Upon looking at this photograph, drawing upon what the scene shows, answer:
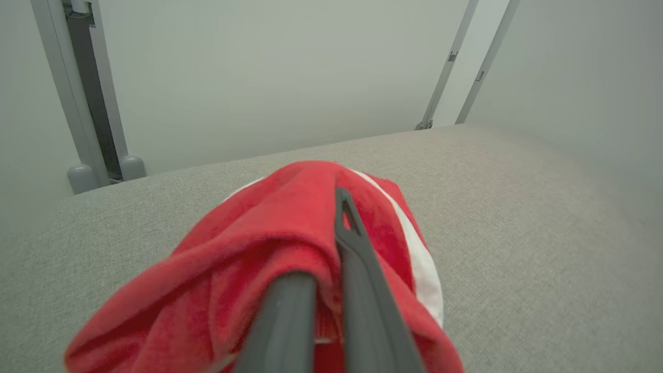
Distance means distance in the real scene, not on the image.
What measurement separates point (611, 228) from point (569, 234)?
4.67 inches

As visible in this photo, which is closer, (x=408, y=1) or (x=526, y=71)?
(x=408, y=1)

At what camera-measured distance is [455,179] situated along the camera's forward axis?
1.261 feet

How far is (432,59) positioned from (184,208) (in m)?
0.95

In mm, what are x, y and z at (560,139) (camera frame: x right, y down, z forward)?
(714, -148, 800)

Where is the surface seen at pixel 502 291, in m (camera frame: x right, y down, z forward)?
(0.151, 0.093, 0.232)

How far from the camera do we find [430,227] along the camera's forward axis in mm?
283

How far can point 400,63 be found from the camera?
0.83 meters

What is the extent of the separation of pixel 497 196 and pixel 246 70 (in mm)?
517

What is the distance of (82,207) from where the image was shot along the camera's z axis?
249 mm

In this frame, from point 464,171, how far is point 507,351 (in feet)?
0.91

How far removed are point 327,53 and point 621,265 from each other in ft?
2.15

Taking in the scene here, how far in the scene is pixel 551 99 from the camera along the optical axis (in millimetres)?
794

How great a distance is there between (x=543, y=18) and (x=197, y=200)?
1.05 m

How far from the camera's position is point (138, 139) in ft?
1.62

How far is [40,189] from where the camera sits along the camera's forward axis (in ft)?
1.41

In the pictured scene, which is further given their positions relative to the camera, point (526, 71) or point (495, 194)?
point (526, 71)

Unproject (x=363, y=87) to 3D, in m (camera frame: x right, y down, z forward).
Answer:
(0.094, -0.298, 0.790)

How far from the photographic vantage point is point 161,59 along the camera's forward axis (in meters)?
0.44

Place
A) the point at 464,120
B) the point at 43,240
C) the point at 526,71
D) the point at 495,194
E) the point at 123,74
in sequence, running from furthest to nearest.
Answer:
the point at 464,120 > the point at 526,71 > the point at 123,74 > the point at 495,194 > the point at 43,240

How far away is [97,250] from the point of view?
205 millimetres

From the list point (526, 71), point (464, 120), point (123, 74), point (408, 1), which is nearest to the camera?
point (123, 74)

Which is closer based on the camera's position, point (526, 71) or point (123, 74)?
point (123, 74)
